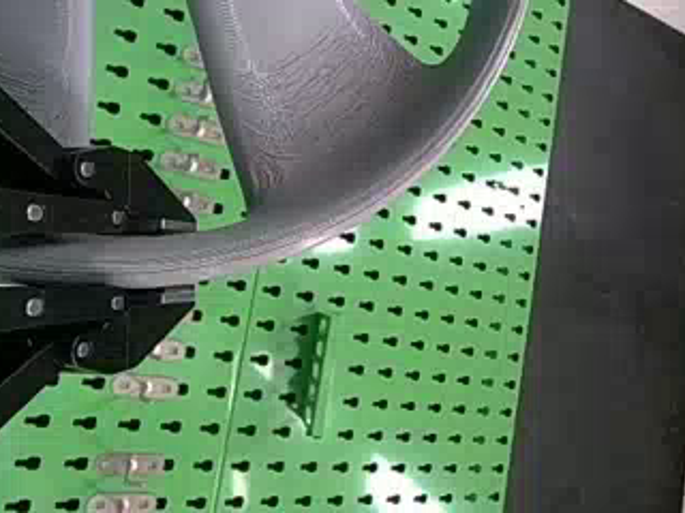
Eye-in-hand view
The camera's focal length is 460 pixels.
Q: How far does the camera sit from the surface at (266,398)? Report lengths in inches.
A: 26.3 in.
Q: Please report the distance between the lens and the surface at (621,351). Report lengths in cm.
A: 98.6 cm.
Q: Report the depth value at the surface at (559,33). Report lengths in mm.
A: 866 mm.
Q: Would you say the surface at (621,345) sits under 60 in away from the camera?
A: Yes.
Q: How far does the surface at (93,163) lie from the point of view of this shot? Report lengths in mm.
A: 120 mm.
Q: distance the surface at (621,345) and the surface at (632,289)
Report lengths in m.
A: 0.129 m.
